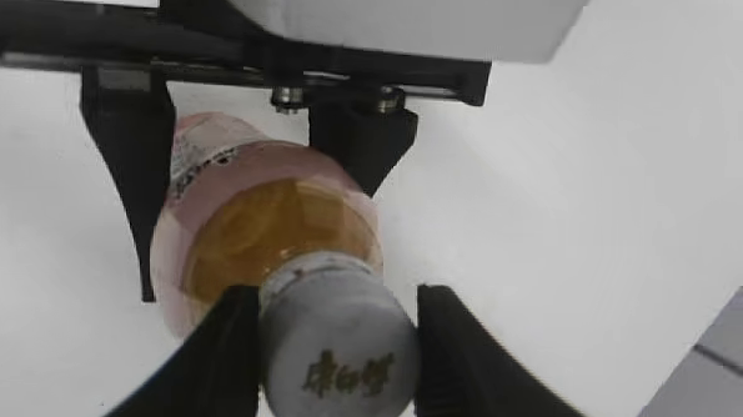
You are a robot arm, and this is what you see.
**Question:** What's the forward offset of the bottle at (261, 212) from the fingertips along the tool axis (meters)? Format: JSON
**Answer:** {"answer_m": 0.028}

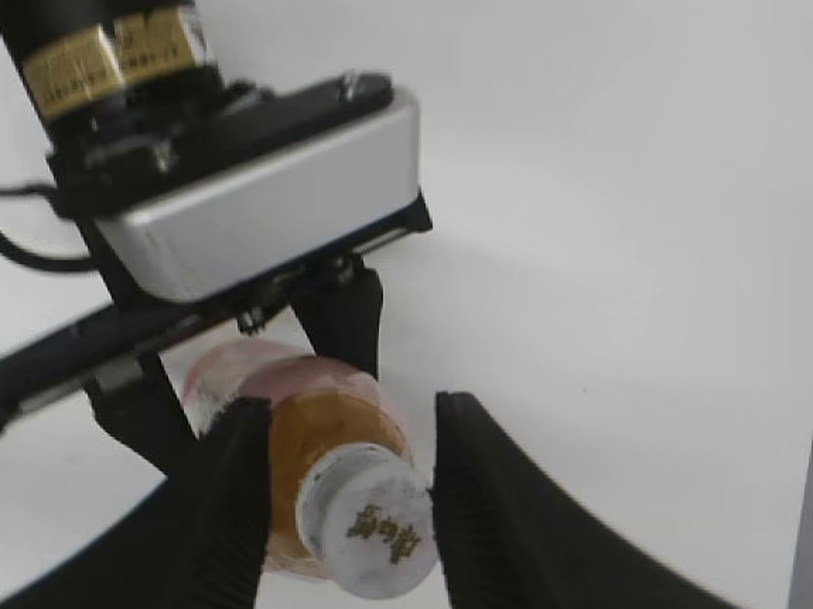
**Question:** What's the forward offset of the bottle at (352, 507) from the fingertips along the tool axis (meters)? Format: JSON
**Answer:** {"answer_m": 0.013}

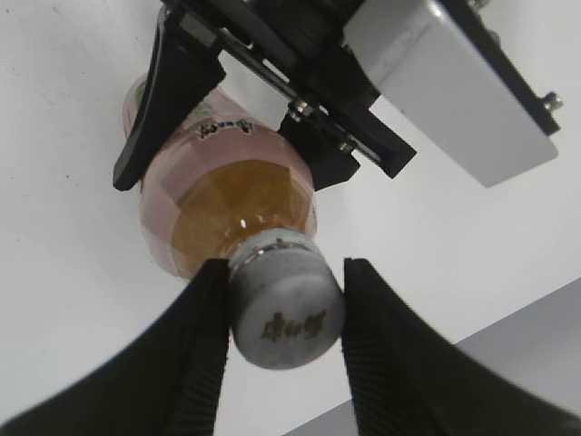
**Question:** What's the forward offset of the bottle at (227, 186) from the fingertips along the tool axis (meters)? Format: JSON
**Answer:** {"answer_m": 0.027}

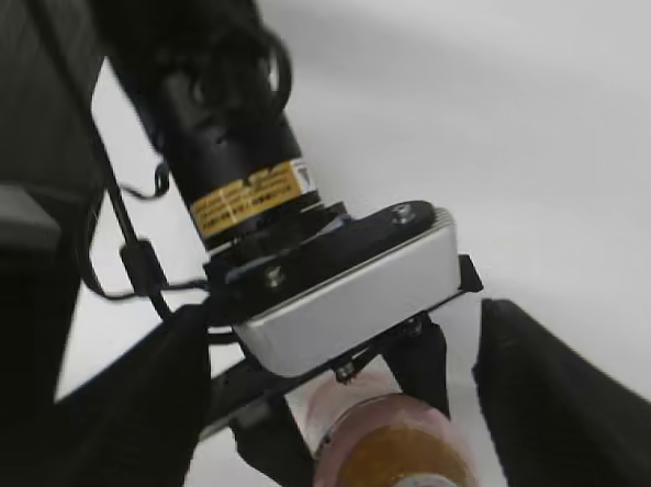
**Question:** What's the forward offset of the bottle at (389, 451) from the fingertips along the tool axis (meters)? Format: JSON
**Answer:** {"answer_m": 0.034}

